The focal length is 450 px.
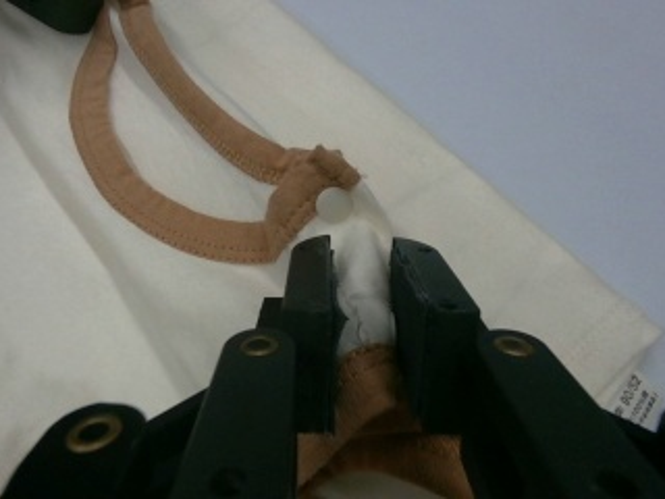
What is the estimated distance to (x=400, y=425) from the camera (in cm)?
8.8

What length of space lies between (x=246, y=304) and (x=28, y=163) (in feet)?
0.365

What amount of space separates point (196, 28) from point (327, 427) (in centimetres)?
18.7

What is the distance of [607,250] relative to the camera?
0.491ft

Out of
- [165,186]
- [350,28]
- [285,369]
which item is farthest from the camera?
[350,28]

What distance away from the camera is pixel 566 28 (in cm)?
19.7

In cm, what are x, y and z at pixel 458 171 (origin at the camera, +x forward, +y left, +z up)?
(16.3, -4.5, 2.8)

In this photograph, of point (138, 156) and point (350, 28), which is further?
point (350, 28)

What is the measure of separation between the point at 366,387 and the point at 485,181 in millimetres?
102

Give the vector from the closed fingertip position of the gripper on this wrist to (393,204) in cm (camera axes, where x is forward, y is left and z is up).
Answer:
(4.5, -1.5, 2.2)

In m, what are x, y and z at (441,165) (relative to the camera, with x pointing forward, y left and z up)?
(0.165, -0.039, 0.031)

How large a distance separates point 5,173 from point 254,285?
0.113 m

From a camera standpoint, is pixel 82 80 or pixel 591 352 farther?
pixel 82 80

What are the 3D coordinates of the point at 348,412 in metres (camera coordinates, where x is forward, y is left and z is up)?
(0.086, -0.003, -0.031)

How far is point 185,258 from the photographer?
139 mm

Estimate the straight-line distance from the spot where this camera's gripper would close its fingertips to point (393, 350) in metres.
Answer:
0.026

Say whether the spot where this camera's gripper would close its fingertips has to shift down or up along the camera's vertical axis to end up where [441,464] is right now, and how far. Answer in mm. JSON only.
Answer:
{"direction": "down", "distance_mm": 36}

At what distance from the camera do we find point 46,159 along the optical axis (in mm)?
167

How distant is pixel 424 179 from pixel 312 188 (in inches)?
1.97

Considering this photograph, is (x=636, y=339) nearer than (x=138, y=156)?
Yes

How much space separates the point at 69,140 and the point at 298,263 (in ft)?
0.425

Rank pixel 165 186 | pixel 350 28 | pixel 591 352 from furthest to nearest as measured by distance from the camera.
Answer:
pixel 350 28 → pixel 165 186 → pixel 591 352

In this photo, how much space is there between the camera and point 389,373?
3.49 inches

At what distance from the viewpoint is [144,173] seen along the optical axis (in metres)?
0.160

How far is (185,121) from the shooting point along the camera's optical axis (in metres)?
0.167

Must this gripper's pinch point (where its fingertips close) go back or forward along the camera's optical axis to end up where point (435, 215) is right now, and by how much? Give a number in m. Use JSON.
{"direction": "forward", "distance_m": 0.043}

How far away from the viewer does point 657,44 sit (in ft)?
0.630
